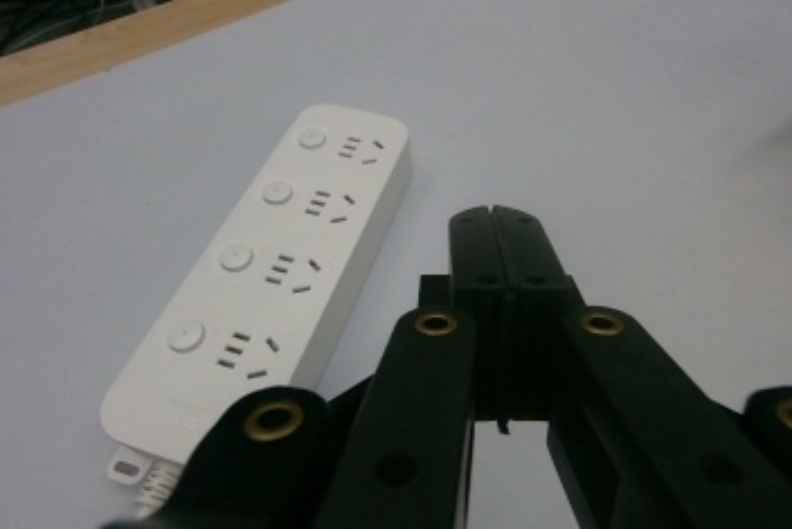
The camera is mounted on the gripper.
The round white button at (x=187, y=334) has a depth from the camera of 20.8 cm.
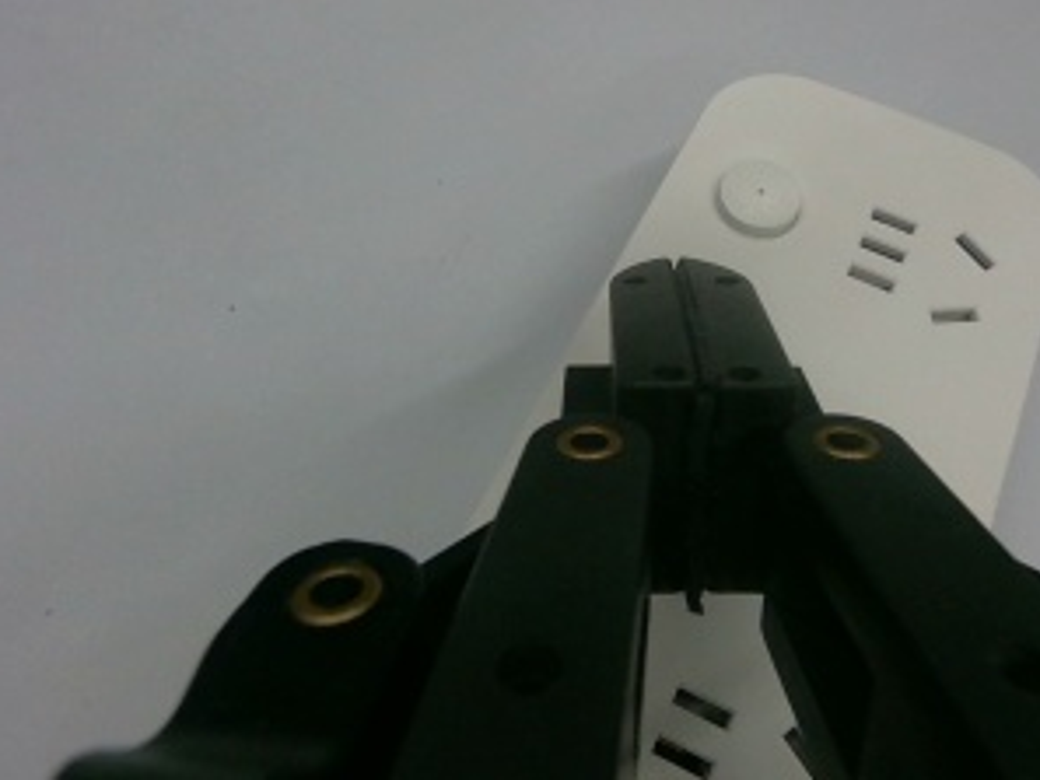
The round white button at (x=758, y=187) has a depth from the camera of 13.5 cm.
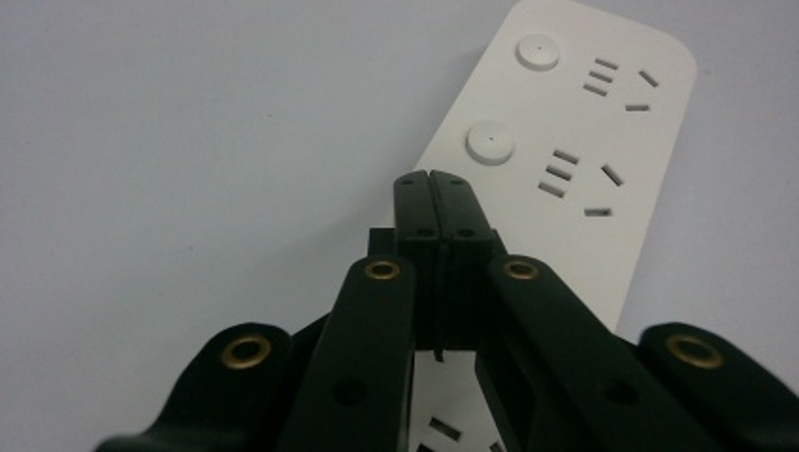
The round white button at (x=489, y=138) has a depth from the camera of 12.9 cm.
